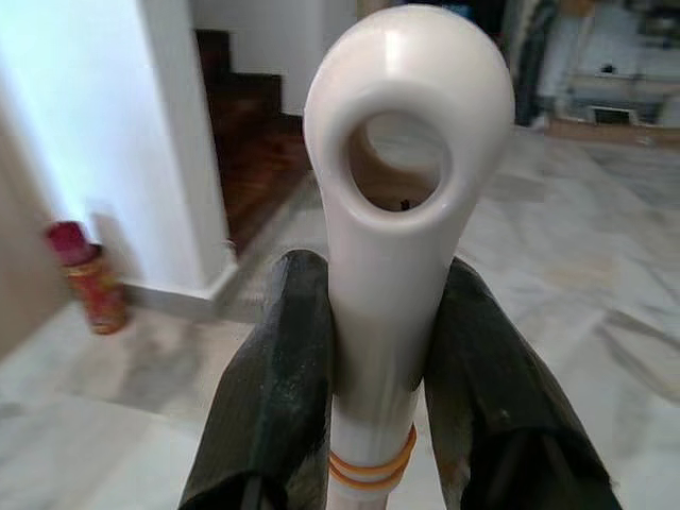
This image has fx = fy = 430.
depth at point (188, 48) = 87.1 centimetres
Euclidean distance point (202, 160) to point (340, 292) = 98.1 centimetres
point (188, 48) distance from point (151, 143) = 20.7 centimetres
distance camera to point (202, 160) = 97.5 centimetres
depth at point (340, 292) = 7.3 centimetres
